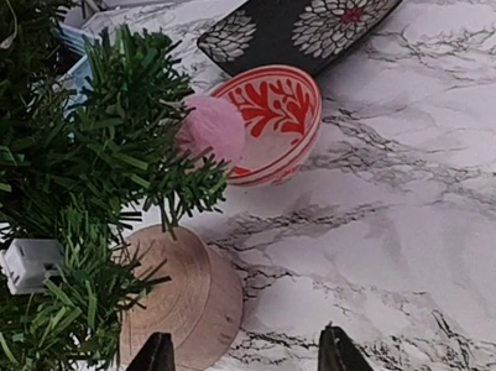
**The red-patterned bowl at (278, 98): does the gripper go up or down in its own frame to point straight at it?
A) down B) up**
A

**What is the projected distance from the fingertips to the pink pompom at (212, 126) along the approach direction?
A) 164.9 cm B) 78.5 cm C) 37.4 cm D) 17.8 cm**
D

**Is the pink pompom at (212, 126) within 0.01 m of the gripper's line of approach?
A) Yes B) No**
B

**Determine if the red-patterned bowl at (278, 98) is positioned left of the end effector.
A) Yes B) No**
B

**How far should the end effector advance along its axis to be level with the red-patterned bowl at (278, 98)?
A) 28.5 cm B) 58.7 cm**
A

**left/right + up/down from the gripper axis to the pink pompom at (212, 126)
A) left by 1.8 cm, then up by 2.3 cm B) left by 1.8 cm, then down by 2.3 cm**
B

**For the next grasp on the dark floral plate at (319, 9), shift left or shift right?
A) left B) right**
B

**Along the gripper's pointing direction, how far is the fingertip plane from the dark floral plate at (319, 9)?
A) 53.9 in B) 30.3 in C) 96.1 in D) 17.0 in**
D

